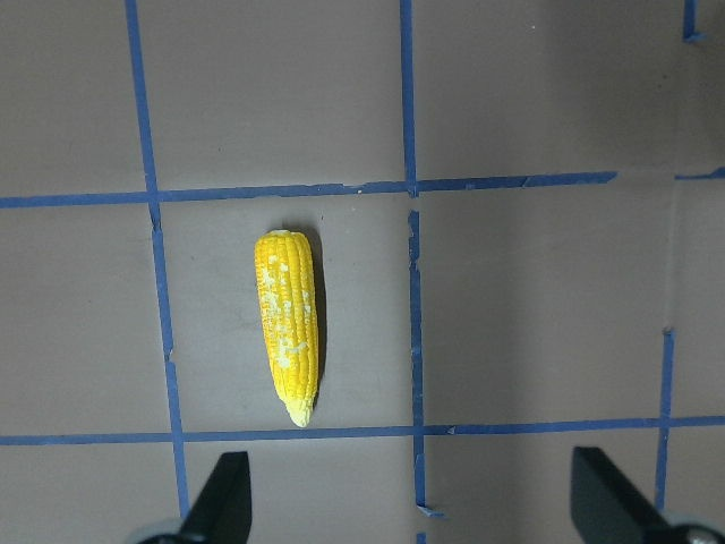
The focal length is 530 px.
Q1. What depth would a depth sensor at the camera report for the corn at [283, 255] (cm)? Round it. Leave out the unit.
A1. 44

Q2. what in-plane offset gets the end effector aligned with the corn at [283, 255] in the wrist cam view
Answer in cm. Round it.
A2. left by 8, up by 4

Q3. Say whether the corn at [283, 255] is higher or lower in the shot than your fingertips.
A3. higher

